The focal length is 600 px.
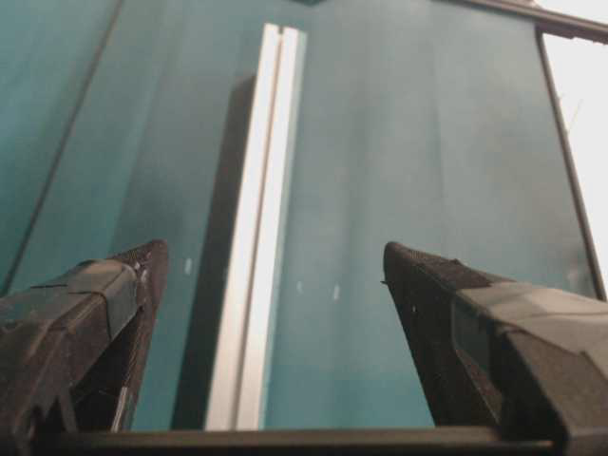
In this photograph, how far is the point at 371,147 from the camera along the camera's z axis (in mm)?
601

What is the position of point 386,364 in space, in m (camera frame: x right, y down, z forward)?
(0.072, 0.108, 0.465)

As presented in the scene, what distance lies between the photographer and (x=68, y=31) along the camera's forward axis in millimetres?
610

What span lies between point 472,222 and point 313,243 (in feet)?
0.523

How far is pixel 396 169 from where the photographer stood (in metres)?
0.591

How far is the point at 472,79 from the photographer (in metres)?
0.692

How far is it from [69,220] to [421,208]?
31.1 centimetres

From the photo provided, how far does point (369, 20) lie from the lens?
2.341 ft

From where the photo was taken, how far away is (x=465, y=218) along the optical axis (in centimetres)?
57.0

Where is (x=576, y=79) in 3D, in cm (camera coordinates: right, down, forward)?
(34.7, -17.8, 73.7)

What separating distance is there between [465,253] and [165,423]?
0.298 metres

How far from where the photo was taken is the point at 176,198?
523 millimetres

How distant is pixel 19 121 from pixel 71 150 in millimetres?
56

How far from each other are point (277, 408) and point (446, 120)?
0.368 m

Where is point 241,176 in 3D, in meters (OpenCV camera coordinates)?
(-0.046, -0.043, 0.548)

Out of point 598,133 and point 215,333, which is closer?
point 215,333

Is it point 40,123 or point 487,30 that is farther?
point 487,30

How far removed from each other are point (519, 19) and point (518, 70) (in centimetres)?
10.6

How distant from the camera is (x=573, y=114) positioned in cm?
69.6

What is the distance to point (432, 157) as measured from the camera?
609 mm
